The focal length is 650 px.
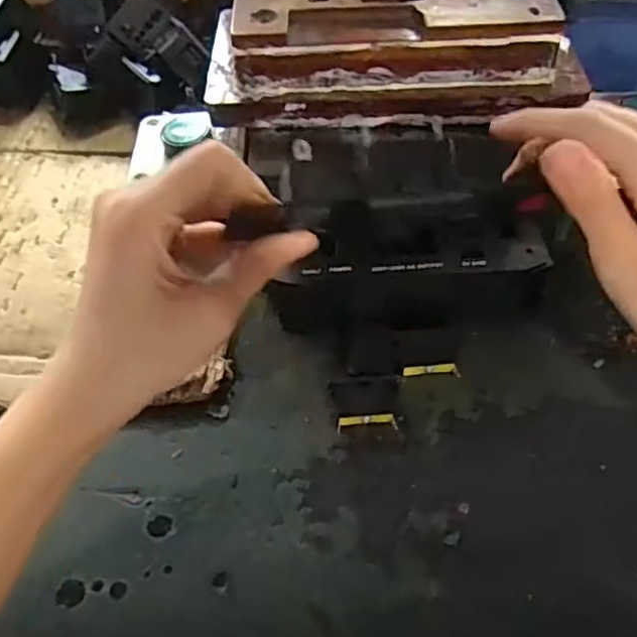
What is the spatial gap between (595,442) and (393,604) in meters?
0.127

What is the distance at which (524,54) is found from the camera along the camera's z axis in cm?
34.5

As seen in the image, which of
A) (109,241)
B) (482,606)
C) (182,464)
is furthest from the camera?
(182,464)

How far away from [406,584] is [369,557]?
20 millimetres

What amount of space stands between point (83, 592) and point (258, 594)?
0.077m

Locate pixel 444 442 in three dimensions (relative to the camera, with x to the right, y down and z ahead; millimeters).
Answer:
(64, 63, 325)

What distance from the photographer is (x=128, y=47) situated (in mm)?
459

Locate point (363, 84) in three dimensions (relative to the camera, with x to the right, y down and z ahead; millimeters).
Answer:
(25, -131, 357)

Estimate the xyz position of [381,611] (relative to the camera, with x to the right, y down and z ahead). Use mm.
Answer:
(27, 125, 278)

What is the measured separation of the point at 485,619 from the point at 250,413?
0.483 ft

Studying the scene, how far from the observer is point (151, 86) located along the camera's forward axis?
0.443 m

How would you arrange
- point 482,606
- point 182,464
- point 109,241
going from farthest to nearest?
point 182,464 > point 482,606 > point 109,241

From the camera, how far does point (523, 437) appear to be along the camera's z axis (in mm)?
324

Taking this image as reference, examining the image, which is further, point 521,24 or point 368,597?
point 521,24

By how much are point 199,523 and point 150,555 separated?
0.081ft

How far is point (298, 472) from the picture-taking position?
32.0 centimetres

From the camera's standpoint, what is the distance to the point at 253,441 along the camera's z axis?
0.331m

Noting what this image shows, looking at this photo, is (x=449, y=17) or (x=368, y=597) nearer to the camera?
(x=368, y=597)

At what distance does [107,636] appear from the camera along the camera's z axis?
279 mm

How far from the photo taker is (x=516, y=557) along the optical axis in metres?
0.291

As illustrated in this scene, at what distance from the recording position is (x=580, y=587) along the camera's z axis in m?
0.282

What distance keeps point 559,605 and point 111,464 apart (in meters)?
0.216

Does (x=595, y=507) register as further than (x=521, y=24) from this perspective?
No
